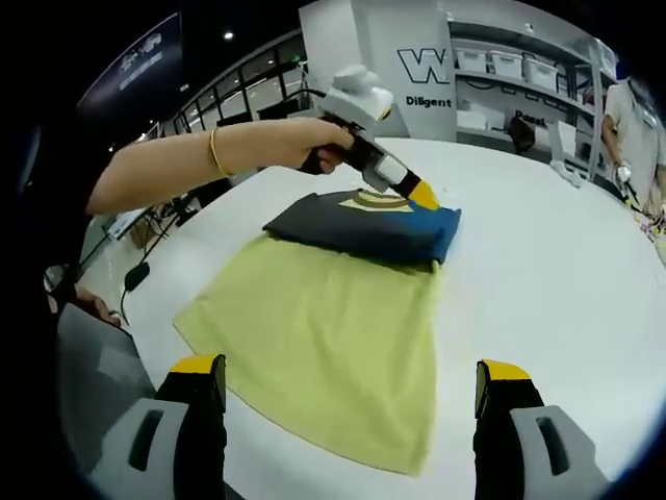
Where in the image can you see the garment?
(333, 344)

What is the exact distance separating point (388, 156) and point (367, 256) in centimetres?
15.0

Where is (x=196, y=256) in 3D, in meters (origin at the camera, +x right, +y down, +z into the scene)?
(-0.324, -0.008, 0.399)

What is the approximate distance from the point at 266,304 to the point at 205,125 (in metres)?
5.934

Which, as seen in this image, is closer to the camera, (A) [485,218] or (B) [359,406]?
(B) [359,406]

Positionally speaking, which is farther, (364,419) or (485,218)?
(485,218)

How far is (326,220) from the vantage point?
39.3cm

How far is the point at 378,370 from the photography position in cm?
18.5

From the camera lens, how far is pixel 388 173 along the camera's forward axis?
203 millimetres

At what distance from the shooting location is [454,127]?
1497 mm

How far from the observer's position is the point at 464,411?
0.138 m

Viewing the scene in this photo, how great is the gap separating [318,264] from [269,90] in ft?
13.834

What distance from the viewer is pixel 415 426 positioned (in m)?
0.138

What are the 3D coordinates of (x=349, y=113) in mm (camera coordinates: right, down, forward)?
(4, -147, 184)

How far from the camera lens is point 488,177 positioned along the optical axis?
0.484 metres

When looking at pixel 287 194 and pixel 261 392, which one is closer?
pixel 261 392

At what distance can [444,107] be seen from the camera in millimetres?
1847

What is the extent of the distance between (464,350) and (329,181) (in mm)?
516
